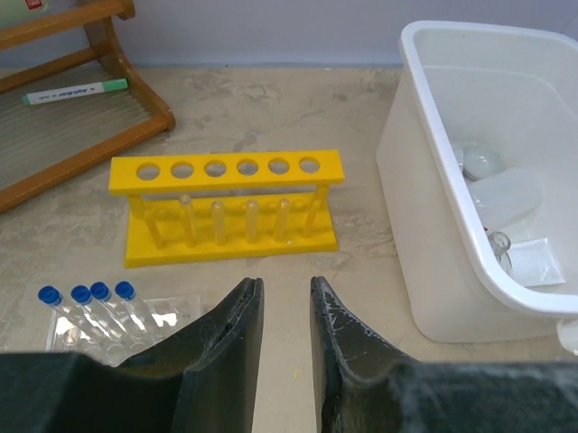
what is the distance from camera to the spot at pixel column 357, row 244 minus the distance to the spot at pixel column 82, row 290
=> 0.145 m.
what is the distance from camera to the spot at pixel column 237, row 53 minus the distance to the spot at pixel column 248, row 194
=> 0.162 m.
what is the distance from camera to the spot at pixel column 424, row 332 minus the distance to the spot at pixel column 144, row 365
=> 0.336 m.
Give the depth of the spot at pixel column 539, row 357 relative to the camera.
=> 0.413 m.
